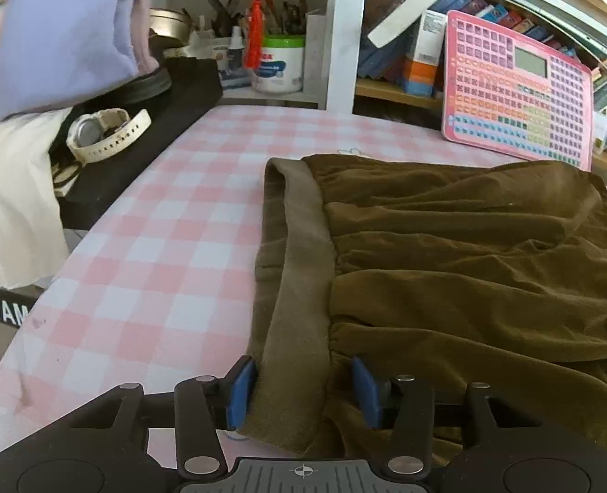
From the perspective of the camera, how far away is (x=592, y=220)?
312mm

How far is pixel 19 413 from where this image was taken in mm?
130

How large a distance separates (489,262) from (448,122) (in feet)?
1.041

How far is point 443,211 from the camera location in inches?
10.39

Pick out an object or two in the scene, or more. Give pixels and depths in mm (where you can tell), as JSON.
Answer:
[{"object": "grey-brown waistband", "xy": [300, 284], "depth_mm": 189}, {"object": "pink toy tablet", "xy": [518, 98], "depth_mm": 440}, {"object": "folded purple cloth", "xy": [62, 38], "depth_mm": 265}, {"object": "pink checked table mat", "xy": [156, 236], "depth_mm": 253}, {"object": "brown garment", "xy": [481, 266], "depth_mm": 213}, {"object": "white watch", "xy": [104, 135]}]

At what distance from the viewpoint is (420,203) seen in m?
0.269

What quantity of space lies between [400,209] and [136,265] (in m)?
0.201

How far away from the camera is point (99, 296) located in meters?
0.203

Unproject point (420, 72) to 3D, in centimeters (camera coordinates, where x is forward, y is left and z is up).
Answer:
(47.3, -17.9, 27.5)

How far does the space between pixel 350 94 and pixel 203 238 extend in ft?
1.172

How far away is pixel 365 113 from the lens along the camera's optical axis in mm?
530

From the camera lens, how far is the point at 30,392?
142mm

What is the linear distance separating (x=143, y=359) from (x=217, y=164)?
0.757 feet

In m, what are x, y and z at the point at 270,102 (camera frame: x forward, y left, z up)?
(0.569, 0.058, 0.252)

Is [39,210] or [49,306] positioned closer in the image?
[49,306]

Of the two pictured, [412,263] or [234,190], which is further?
[234,190]

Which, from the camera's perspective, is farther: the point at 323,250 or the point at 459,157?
the point at 459,157

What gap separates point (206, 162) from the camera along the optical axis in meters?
0.352
